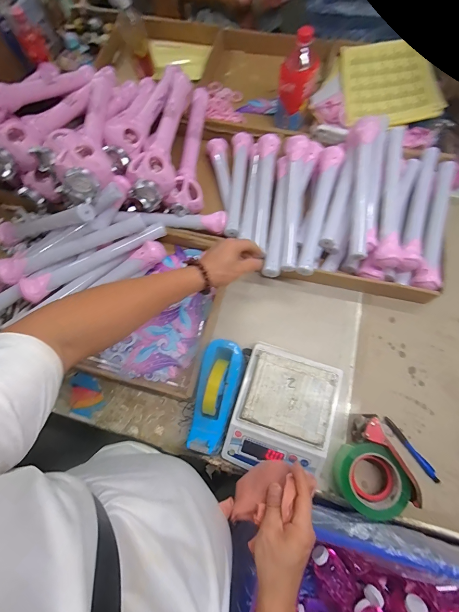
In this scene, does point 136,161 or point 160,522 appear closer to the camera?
point 160,522

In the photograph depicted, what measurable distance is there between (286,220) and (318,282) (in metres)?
0.158

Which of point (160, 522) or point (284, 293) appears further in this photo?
point (284, 293)

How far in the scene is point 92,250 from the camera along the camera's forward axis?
0.624 meters

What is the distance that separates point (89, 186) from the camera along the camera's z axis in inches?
22.17

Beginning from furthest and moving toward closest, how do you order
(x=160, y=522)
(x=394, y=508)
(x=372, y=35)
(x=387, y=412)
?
1. (x=372, y=35)
2. (x=387, y=412)
3. (x=394, y=508)
4. (x=160, y=522)

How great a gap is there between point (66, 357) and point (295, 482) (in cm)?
32.4

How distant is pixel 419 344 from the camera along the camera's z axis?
0.613 m

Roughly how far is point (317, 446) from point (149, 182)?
600 millimetres

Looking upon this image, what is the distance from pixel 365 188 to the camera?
24.51 inches

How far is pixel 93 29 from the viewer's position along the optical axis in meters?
1.023

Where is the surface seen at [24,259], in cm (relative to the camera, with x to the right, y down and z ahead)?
(-41.7, -9.4, 59.1)

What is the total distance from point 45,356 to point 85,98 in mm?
711

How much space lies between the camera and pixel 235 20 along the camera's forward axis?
1046 mm

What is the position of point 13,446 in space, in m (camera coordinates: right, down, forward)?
(-0.156, 0.101, 0.210)

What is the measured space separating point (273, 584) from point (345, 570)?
397 millimetres

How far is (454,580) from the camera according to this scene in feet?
1.338

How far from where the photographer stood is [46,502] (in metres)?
0.190

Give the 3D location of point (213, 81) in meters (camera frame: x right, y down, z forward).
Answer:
(-0.049, -0.699, 0.905)

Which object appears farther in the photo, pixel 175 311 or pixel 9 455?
pixel 175 311

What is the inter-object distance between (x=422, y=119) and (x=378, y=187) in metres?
0.278

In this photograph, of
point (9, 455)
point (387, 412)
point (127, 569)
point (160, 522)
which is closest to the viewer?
point (9, 455)

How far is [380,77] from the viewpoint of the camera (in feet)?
2.691
